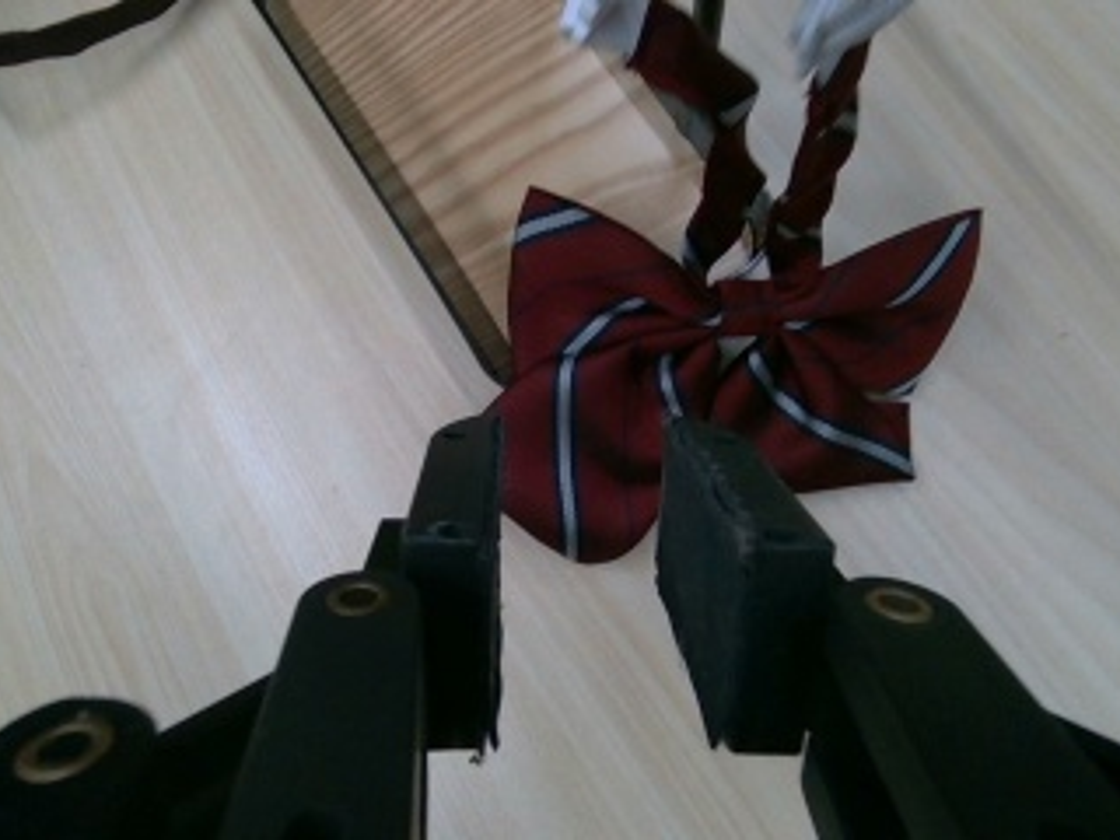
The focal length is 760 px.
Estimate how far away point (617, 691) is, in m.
0.240
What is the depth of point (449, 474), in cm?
8.7
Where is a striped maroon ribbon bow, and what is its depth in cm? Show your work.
Position in the image: (624, 327)
Opposite edges: (517, 373), (905, 392)
Size in the image = sqrt((905 - 517)^2 + (392 - 373)^2) = 388 px
True size ≈ 11.7 cm
Depth = focal length * true size / size in the image = 760 * 11.7 / 388 = 22.9 cm
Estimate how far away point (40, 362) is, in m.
0.281
